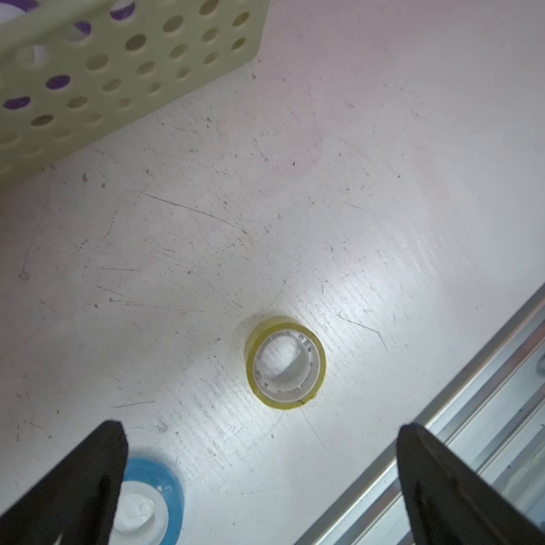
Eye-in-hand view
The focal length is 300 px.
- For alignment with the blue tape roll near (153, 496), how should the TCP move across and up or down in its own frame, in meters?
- left 0.058 meters; down 0.083 meters
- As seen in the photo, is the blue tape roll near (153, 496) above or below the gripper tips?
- below
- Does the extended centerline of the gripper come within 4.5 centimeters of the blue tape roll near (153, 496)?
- no
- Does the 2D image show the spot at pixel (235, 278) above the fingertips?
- yes
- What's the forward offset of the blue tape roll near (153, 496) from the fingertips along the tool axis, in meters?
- 0.029 meters
